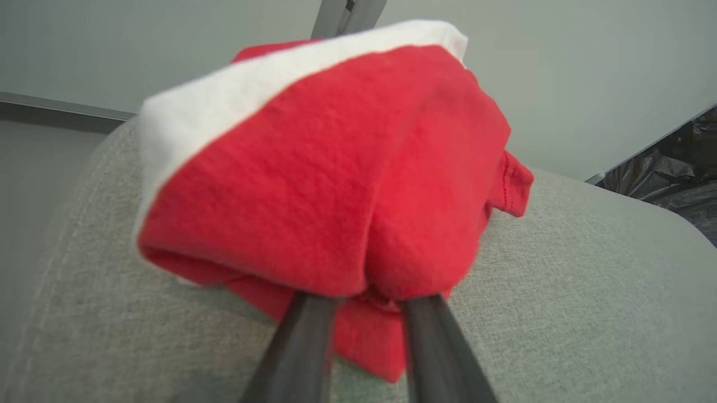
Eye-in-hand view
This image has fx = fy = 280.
Seen from the camera, of the seat seen at (x=560, y=280) and point (x=147, y=289) the further one is the seat seen at (x=560, y=280).
The range from the camera to point (x=543, y=22) is 43.3 cm.
The estimated depth of point (x=606, y=34) from the camera is 46.6 cm.
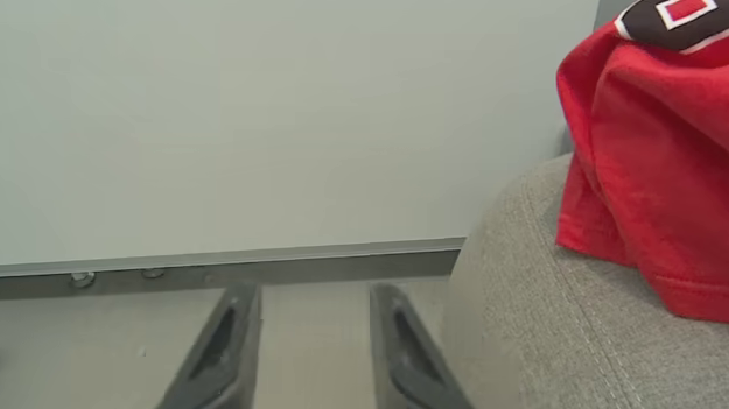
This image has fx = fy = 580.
Seen from the camera, of the jersey seen at (x=727, y=138) and point (x=706, y=7) the further one is point (x=706, y=7).
The range from the camera to point (x=600, y=394) is 26.1 cm.
The estimated depth of point (x=312, y=326) from the camera is 73.5 cm.
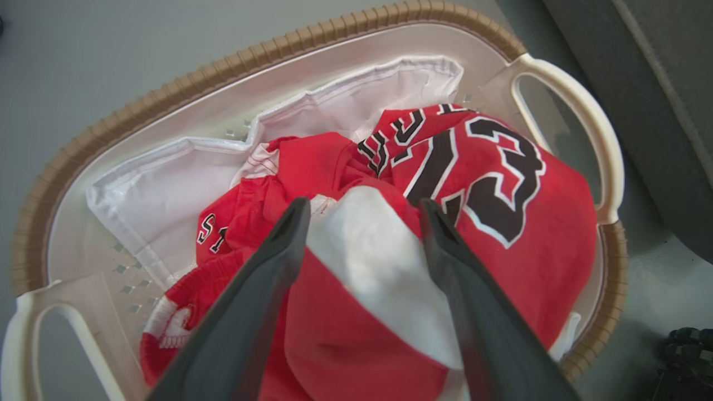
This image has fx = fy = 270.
Seen from the camera, of the striped garment seen at (x=379, y=267) and the liner seen at (x=166, y=189) the further one is the liner.
The range from the camera to the jersey seen at (x=529, y=234) is 12.2 cm.
The estimated depth of point (x=351, y=63) from the camera is 17.8 cm.
